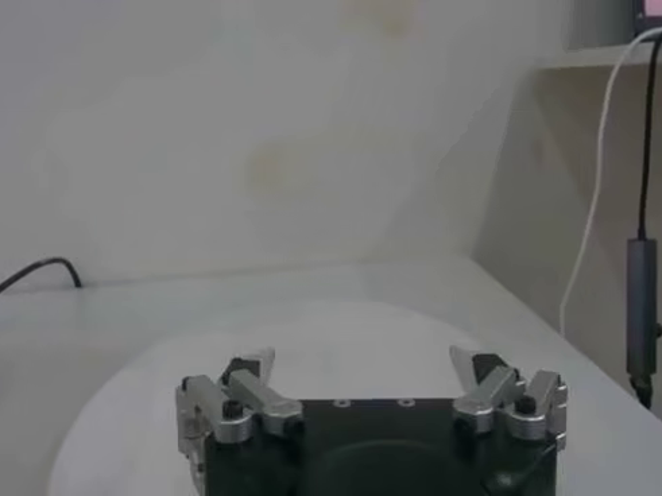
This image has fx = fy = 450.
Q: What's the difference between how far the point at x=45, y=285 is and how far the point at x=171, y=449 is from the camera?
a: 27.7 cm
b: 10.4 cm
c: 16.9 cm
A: a
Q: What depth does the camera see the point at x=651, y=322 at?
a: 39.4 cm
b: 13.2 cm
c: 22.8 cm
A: a
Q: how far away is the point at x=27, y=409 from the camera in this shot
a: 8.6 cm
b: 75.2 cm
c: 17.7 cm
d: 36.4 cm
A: d
